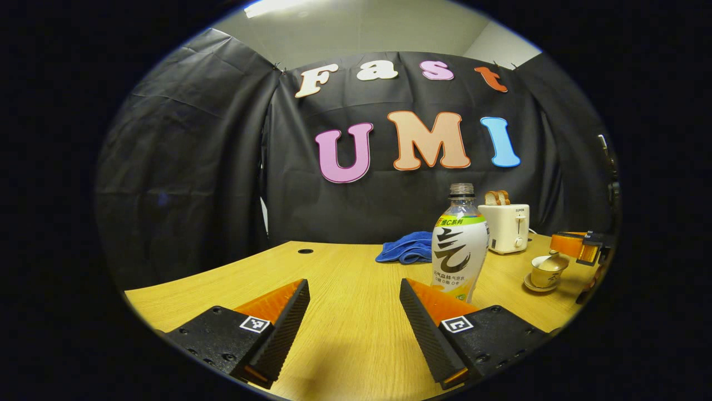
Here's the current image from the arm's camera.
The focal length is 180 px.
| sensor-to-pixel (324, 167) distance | 922 millimeters |
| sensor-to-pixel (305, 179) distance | 942 millimeters |
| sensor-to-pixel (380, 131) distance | 830 millimeters |
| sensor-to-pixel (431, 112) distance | 756 millimeters |
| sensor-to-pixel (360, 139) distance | 863 millimeters |
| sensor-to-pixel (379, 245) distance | 739 millimeters |
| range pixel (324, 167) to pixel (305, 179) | 127 millimeters |
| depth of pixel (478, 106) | 680 millimeters |
